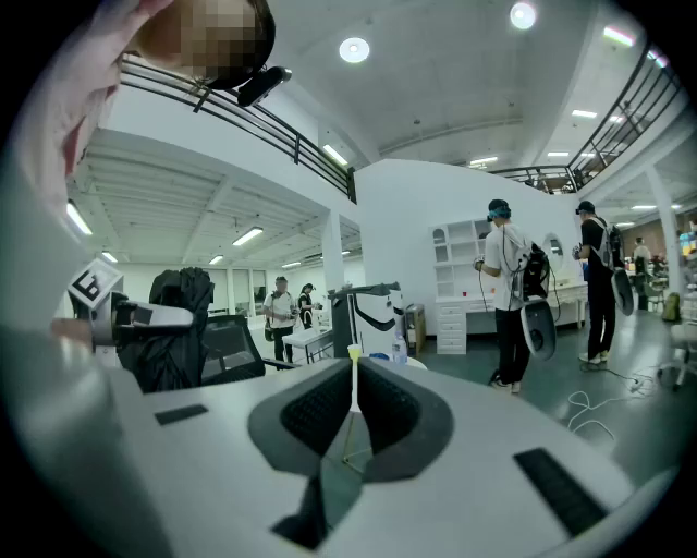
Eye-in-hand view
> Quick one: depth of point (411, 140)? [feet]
14.6 feet.
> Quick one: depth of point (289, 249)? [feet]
16.5 feet.
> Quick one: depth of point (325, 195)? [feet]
7.7 feet.
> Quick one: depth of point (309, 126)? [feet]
8.2 feet.
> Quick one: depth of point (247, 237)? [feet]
9.0 feet.
